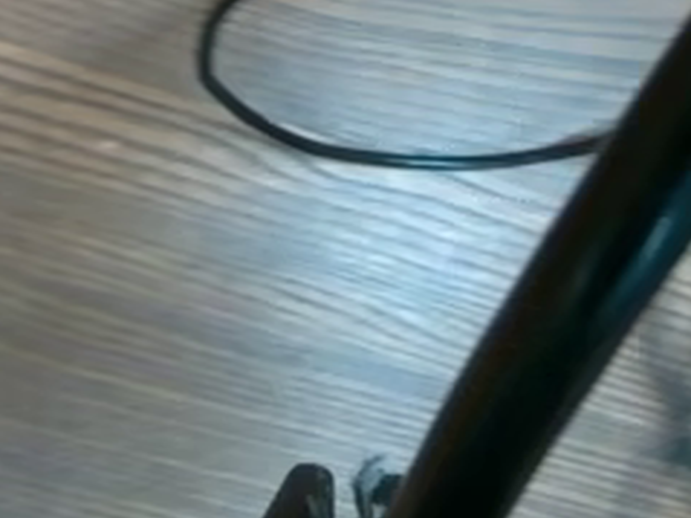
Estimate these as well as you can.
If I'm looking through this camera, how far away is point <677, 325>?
343 mm or so.

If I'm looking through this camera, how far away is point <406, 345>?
330 mm or so.

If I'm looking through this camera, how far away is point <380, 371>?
329 mm or so.

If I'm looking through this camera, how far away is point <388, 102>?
326 mm or so.

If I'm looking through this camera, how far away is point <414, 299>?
330 mm or so.

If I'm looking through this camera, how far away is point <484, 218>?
332 mm or so.

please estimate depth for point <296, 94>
It's about 322 mm away.

